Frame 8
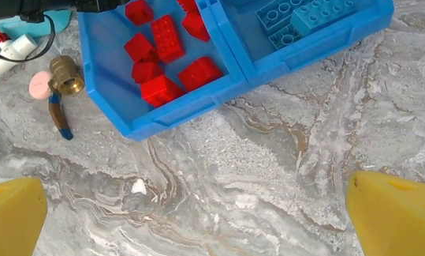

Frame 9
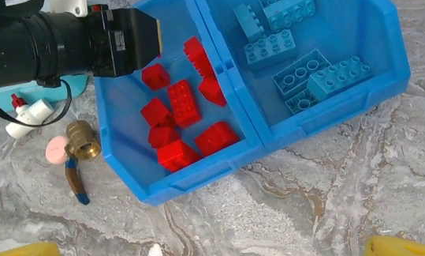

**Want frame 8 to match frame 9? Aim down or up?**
Up

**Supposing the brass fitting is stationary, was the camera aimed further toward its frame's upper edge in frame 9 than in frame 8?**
Yes

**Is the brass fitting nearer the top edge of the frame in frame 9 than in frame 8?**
No

